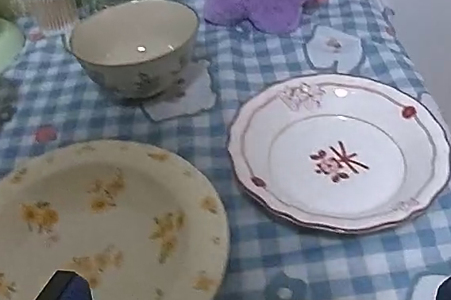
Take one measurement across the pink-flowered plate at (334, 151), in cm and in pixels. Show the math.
Physical span: about 17.5 cm
Edge pixels: (229, 132), (449, 173)
Span in pixels = sqrt((449 - 229)^2 + (173 - 132)^2) = 224 px
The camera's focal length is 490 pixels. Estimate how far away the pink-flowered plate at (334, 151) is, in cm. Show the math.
Depth = focal length * physical span / span in pixels = 490 * 17.5 / 224 = 38.3 cm
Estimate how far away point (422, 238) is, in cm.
34.5
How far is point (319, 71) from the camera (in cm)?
50.0
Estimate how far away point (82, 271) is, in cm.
32.7
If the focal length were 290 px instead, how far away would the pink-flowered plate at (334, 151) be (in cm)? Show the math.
Depth = focal length * physical span / span in pixels = 290 * 17.5 / 224 = 22.7 cm
